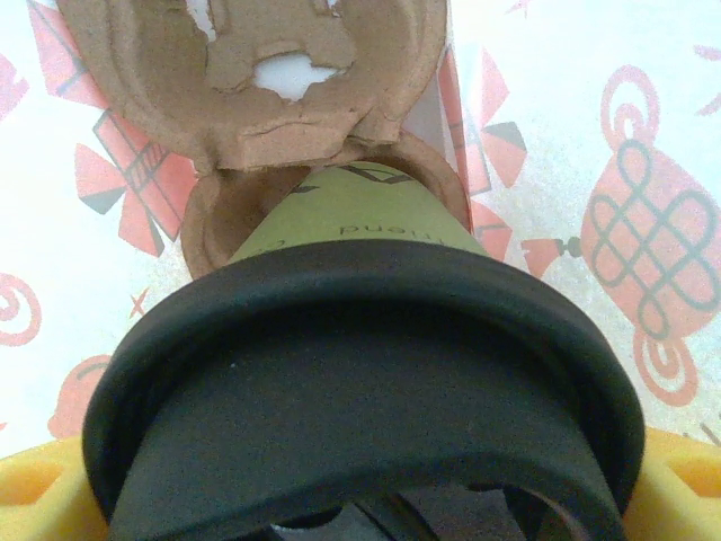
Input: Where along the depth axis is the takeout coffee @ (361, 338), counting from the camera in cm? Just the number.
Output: 5.8
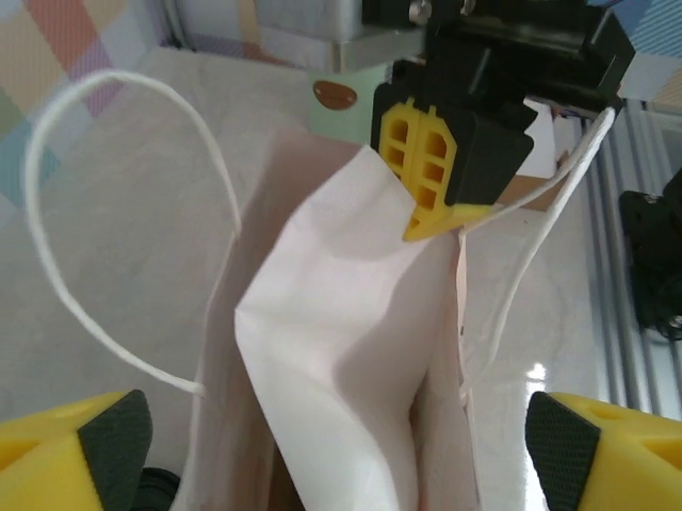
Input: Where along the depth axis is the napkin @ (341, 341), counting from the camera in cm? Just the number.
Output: 21.2
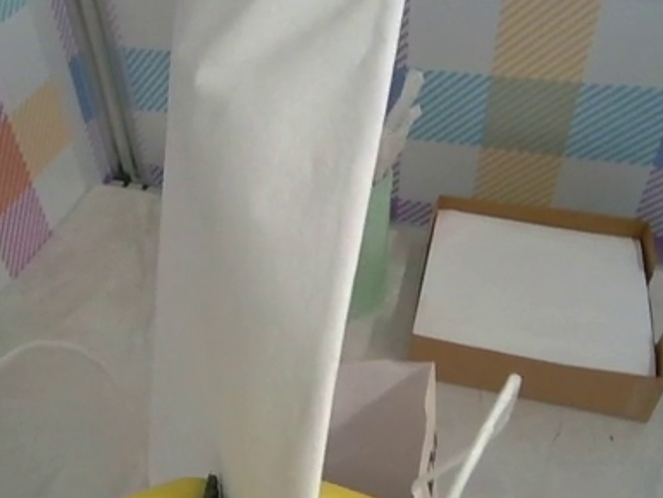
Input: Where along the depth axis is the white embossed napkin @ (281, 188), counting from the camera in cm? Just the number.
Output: 8.0
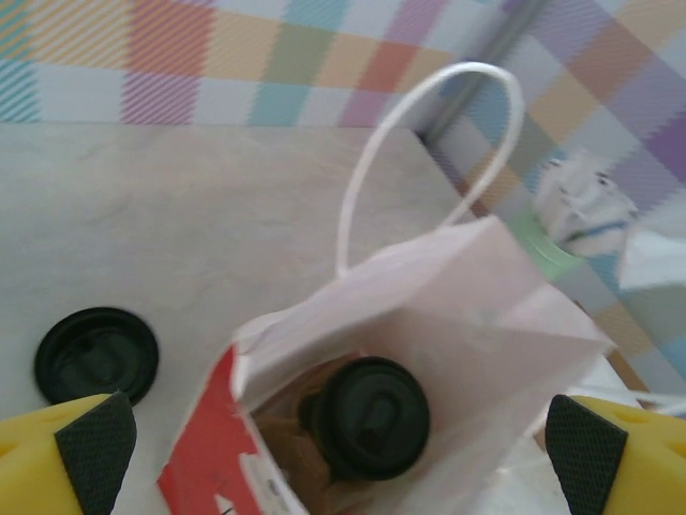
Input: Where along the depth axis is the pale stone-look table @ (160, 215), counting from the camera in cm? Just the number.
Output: 48.2
